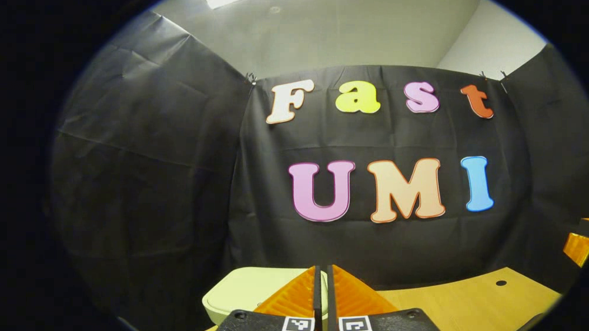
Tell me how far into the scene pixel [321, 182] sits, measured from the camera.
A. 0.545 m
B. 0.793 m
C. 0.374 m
B
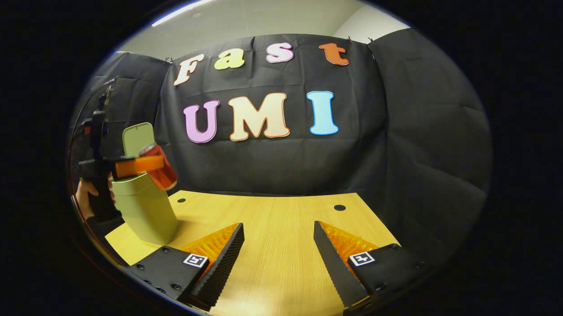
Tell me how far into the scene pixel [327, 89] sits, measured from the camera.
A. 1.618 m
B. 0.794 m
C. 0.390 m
B
